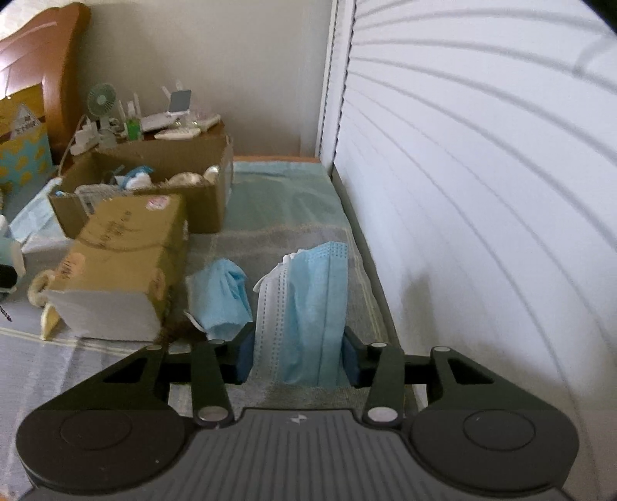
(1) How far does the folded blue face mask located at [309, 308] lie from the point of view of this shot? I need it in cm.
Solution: approximately 13.0 centimeters
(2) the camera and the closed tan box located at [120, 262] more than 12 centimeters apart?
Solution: yes
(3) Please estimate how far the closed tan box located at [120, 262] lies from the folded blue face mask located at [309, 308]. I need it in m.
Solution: approximately 0.144 meters
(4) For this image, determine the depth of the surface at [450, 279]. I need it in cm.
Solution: approximately 16.1 centimeters
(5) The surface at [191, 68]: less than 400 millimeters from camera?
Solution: no
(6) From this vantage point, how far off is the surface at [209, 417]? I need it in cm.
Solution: approximately 5.4 centimeters
